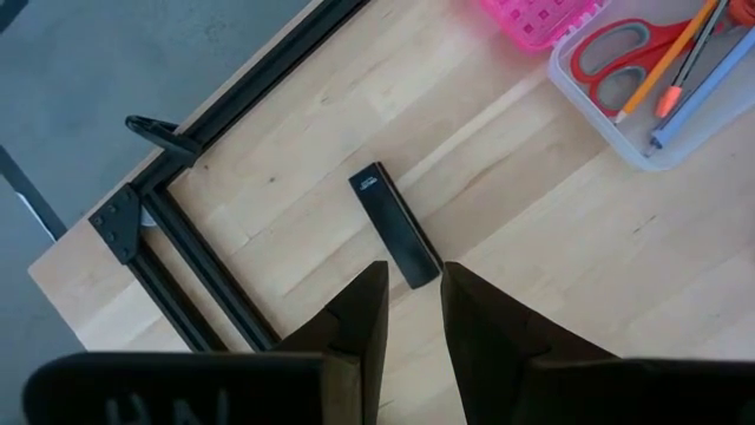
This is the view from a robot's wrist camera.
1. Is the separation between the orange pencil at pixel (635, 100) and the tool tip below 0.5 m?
yes
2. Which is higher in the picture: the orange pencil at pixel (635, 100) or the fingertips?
the orange pencil at pixel (635, 100)
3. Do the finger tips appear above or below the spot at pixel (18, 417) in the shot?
above
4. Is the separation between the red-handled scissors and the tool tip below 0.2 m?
no
